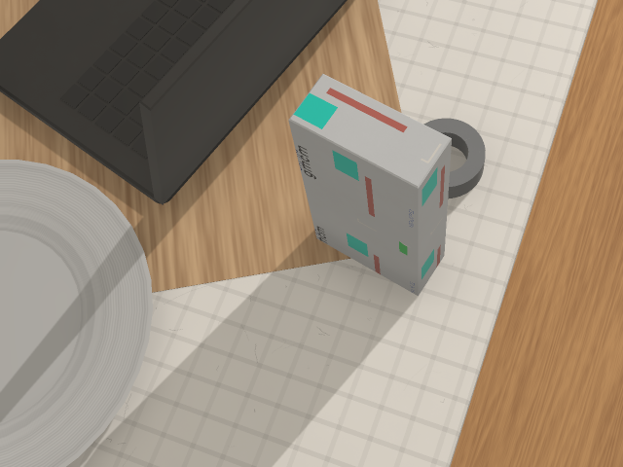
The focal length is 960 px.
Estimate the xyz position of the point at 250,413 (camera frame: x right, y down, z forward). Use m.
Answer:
(-0.041, 0.120, 0.644)

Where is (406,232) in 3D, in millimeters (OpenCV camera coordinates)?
(57, -1, 576)

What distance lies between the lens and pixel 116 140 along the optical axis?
72.7 centimetres

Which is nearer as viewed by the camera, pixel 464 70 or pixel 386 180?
pixel 386 180

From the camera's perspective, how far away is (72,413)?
2.114ft

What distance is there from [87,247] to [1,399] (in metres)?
0.12

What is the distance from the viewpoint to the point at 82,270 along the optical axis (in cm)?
69.2

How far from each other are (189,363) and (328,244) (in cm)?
12.8

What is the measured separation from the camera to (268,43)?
64.7cm

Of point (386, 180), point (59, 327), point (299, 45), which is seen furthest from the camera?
point (299, 45)

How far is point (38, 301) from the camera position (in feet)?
2.26

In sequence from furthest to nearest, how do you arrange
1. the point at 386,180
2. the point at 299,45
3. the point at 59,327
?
the point at 299,45, the point at 59,327, the point at 386,180

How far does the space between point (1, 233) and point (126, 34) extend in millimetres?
186

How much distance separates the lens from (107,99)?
742 mm

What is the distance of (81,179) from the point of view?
2.342 ft

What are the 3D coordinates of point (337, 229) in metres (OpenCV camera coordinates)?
(0.017, -0.003, 0.646)

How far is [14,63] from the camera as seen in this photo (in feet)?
2.51

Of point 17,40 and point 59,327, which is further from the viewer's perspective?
point 17,40

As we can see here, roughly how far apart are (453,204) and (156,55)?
26.1 cm

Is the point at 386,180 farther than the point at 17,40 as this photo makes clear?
No

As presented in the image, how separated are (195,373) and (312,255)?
11.7 cm

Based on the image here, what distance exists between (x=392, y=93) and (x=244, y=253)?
0.17 m

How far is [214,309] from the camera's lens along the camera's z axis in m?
0.68
